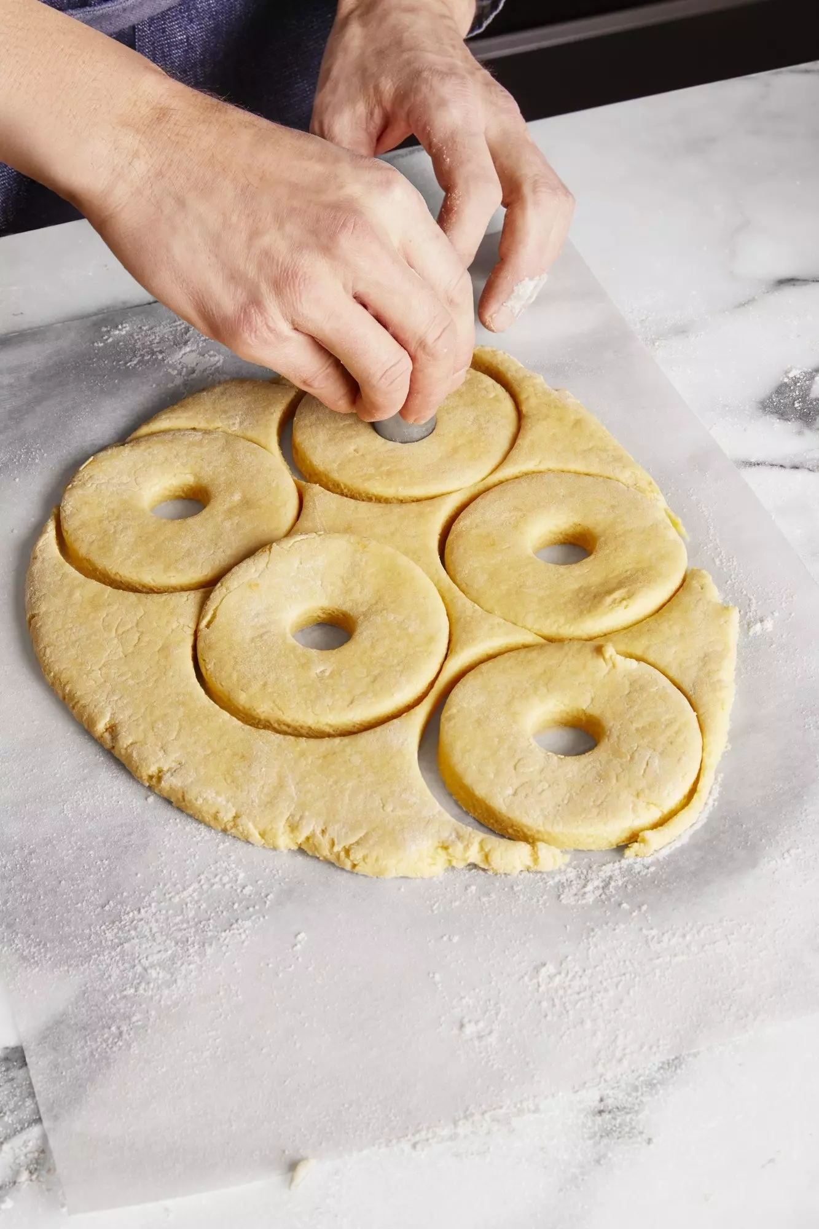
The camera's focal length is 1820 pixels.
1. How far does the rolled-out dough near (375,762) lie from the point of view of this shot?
About 58 cm.
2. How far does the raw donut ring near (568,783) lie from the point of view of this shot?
About 57 cm.
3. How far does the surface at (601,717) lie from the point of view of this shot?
About 58 cm.
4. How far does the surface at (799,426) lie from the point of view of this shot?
About 70 cm.
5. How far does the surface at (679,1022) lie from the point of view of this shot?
About 53 cm.
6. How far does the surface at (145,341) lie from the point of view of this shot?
About 74 cm.
